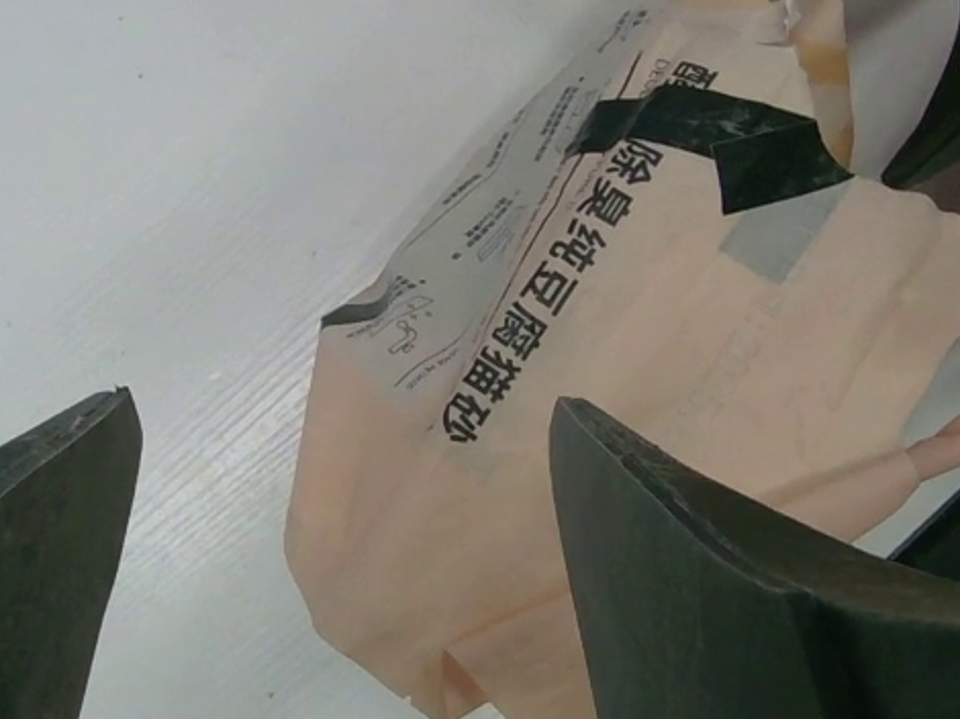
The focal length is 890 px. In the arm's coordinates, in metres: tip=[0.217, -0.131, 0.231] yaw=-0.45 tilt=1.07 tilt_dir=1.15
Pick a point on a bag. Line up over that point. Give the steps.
Bag: pixel (658, 268)
Going straight down, the gripper lands at: (377, 433)
Error right in the image ≈ 0.070 m
Error up in the image ≈ 0.039 m
Image right, in the arm's axes = (cos(yaw), sin(yaw)) = (cos(-0.45), sin(-0.45)) = (0.900, -0.435)
Image up, in the arm's axes = (-sin(yaw), cos(yaw)) = (0.435, 0.900)
Move = error right * image right + error up * image up = 0.070 * (0.900, -0.435) + 0.039 * (0.435, 0.900) = (0.080, 0.005) m
Target = tip + move = (0.217, -0.131) + (0.080, 0.005) = (0.297, -0.126) m
Length of the move = sqrt(0.080^2 + 0.005^2) = 0.080 m
Lined up before the move (within 0.02 m)? 0.080 >= 0.02, so no
